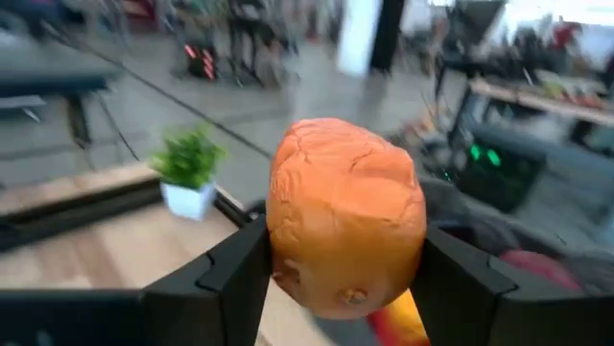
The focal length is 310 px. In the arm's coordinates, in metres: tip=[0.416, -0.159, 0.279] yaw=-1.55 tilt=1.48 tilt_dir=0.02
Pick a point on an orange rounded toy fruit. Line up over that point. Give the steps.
Orange rounded toy fruit: pixel (346, 210)
Where the gripper would land: (339, 230)
Offset right in the image ≈ -0.003 m
Offset up in the image ≈ -0.023 m, ignoring height (the point only appears above the landing spot because of the viewpoint)
Image right, in the arm's axes = (cos(yaw), sin(yaw)) = (cos(-1.55), sin(-1.55)) = (0.021, -1.000)
Image up, in the arm's axes = (-sin(yaw), cos(yaw)) = (1.000, 0.021)
Move = offset right × image right + offset up × image up = -0.003 × (0.021, -1.000) + (-0.023) × (1.000, 0.021) = (-0.023, 0.003) m
Goal = tip + move = (0.416, -0.159) + (-0.023, 0.003) = (0.393, -0.156) m
Length of the move = √((-0.023)² + 0.003²) = 0.023 m
Lined up before moving (within 0.02 m)? 0.023 ≥ 0.02, so no
